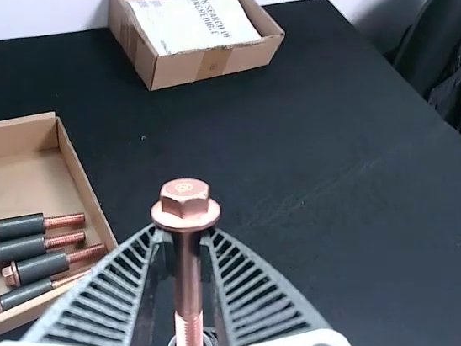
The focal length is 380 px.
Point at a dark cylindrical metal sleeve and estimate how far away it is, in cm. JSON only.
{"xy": [34, 269], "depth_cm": 27.2}
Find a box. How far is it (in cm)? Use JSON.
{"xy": [161, 71], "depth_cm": 38.6}
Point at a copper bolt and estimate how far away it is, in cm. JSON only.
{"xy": [185, 210], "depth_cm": 11.8}
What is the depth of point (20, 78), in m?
0.357
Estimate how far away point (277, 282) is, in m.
0.098
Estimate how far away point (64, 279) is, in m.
0.287
